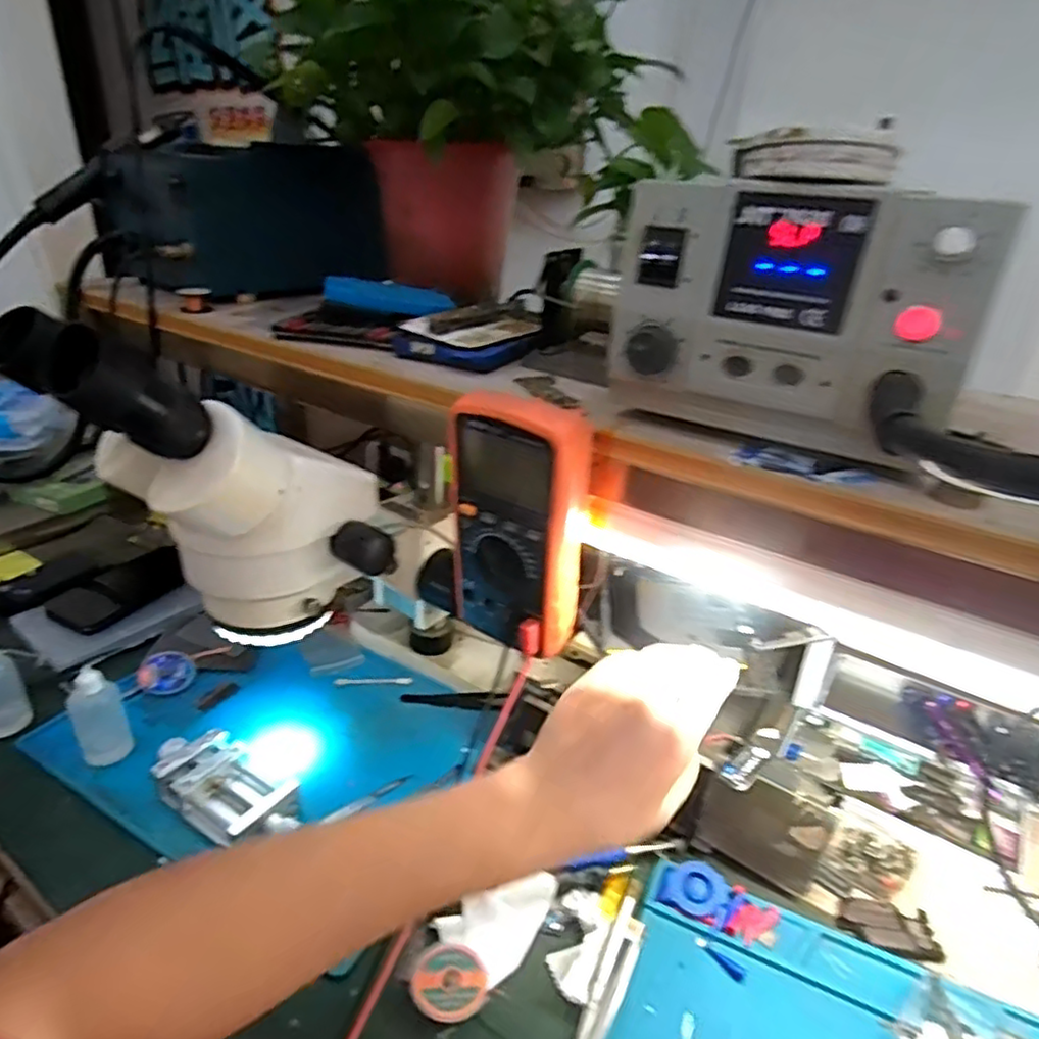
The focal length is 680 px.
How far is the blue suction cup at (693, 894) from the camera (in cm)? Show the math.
Edges: (663, 871), (725, 904)
Physical span ≈ 4.8 cm
Apparent span = √((725 - 663)² + (904 - 871)²) = 70 px
Depth = focal length · physical span / apparent span = 680 · 4.8 / 70 = 46.6 cm
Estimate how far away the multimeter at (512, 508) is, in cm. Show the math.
Edges: (527, 398), (505, 646)
Physical span ≈ 16.7 cm
Apparent span = √((527 - 505)² + (646 - 398)²) = 249 px
Depth = focal length · physical span / apparent span = 680 · 16.7 / 249 = 45.6 cm
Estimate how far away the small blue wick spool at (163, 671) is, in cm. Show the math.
Edges: (135, 674), (197, 673)
Physical span ≈ 5.7 cm
Apparent span = √((197 - 135)² + (674 - 673)²) = 62 px
Depth = focal length · physical span / apparent span = 680 · 5.7 / 62 = 62.5 cm
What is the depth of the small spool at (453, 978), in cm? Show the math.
Edges: (448, 943), (448, 1025)
Physical span ≈ 4.9 cm
Apparent span = 1025 - 943 = 82 px
Depth = focal length · physical span / apparent span = 680 · 4.9 / 82 = 40.6 cm
